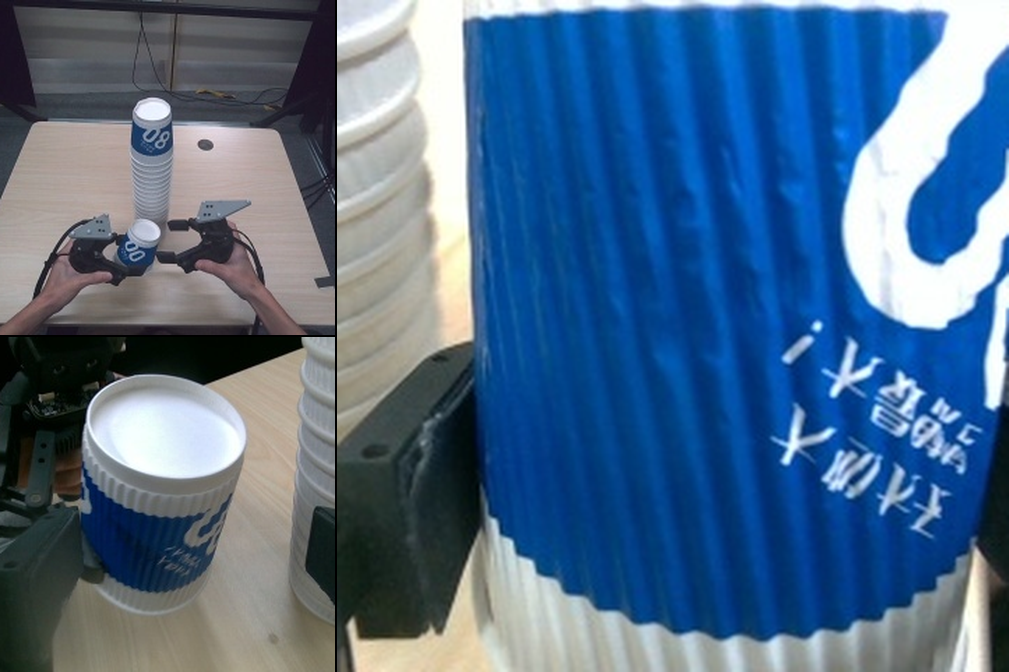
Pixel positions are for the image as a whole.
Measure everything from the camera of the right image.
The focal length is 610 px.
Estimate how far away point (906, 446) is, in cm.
5.7
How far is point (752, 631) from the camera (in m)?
0.059
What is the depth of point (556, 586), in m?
0.064
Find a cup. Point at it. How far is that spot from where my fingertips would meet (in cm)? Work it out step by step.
Where the fingertips would meet: at (705, 376), depth: about 11.4 cm
Cup: at (719, 323), depth: about 5.1 cm
Ahead = object depth - fingertip depth = 5.1 - 11.4 = -6.3 cm
Right of the fingertips: about -0.4 cm
Down from the fingertips: about -0.9 cm
Total distance = sqrt(ahead^2 + right^2 + down^2) = sqrt((-6.3)^2 + (-0.4)^2 + (-0.9)^2) = 6.4 cm
